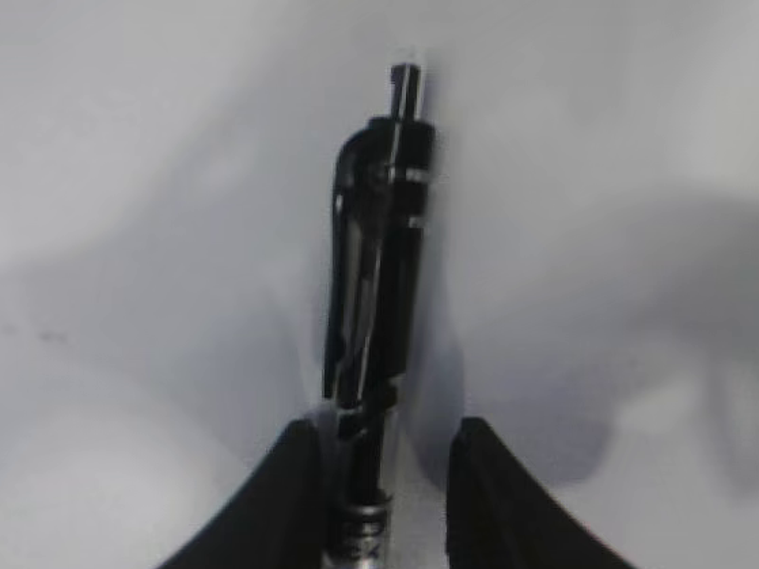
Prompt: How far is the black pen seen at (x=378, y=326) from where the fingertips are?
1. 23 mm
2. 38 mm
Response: 1

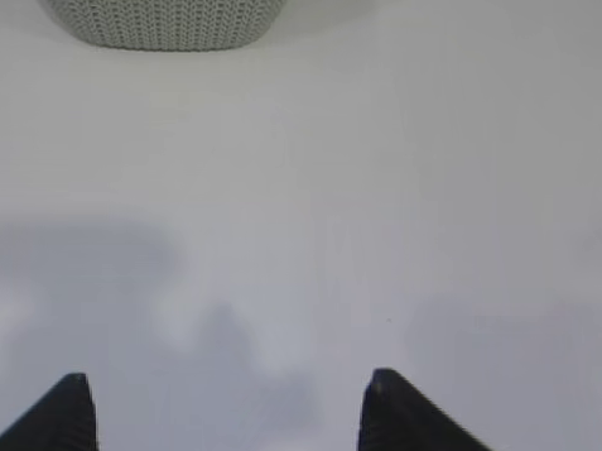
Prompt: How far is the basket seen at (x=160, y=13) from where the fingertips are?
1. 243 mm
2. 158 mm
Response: 1

